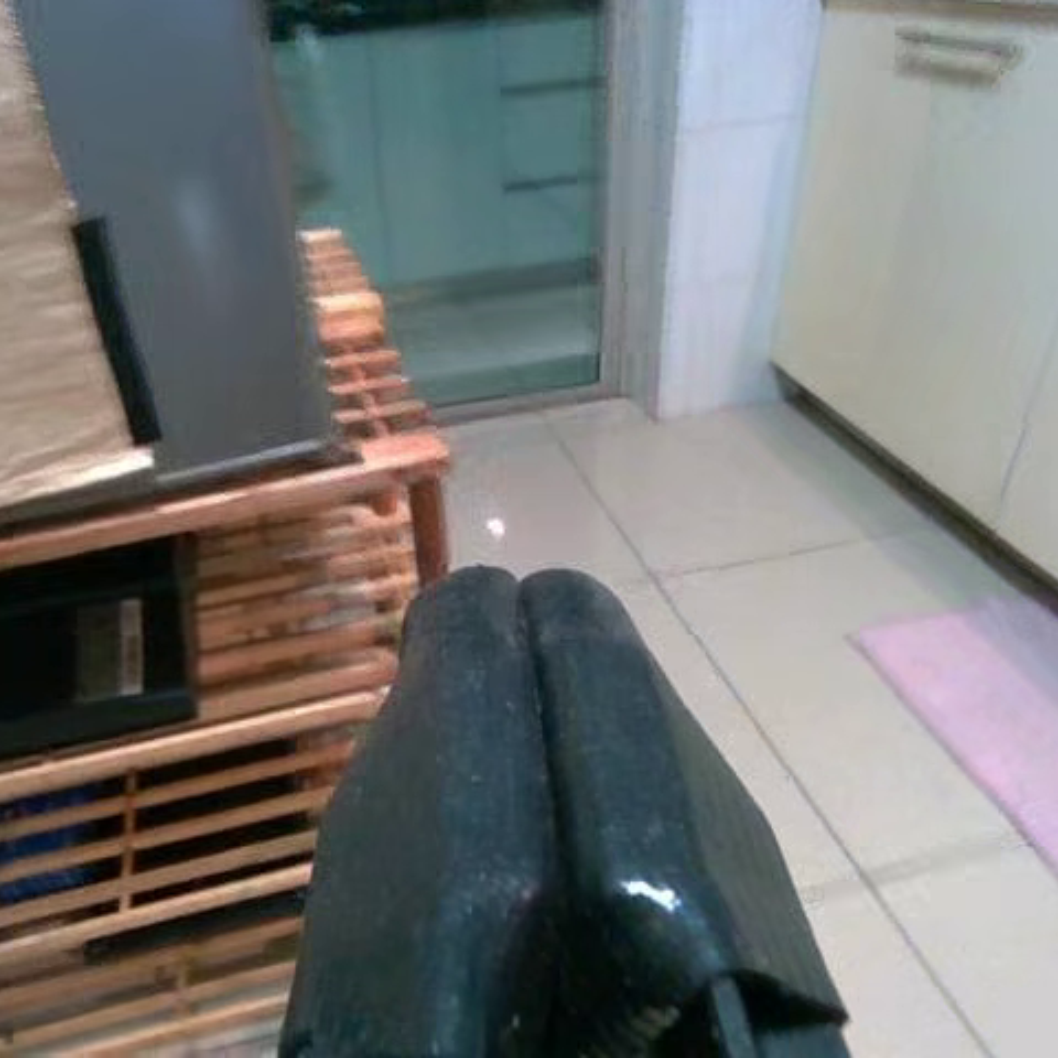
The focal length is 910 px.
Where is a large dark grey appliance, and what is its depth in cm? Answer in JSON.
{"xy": [155, 87], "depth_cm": 37.5}
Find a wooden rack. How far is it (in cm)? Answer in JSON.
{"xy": [184, 821], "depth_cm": 76.4}
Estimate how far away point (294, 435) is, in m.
0.48
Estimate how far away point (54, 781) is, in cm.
55.3
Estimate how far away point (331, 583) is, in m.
0.71
